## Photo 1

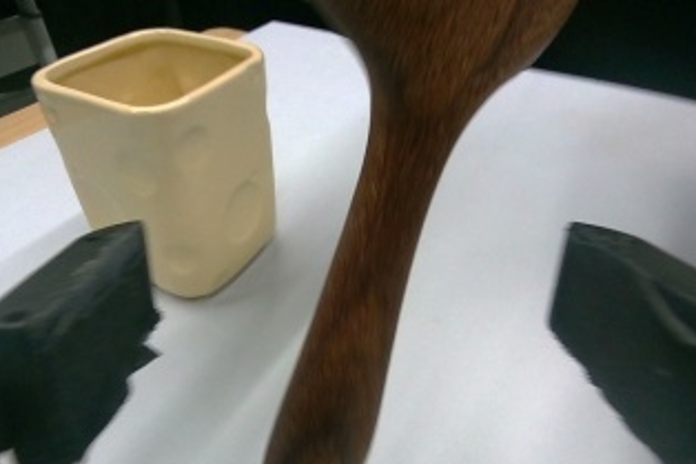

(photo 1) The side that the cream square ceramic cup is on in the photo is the left.
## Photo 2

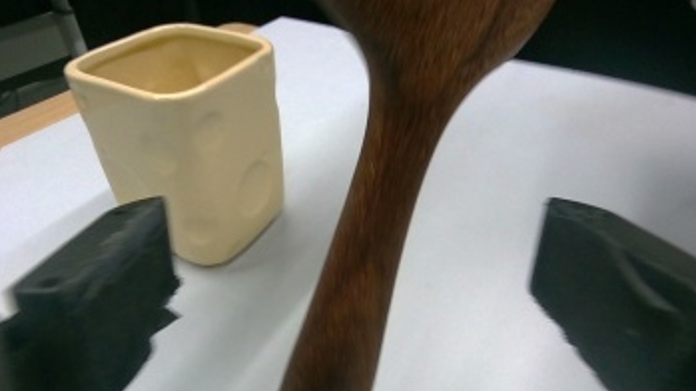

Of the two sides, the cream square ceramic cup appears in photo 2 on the left.
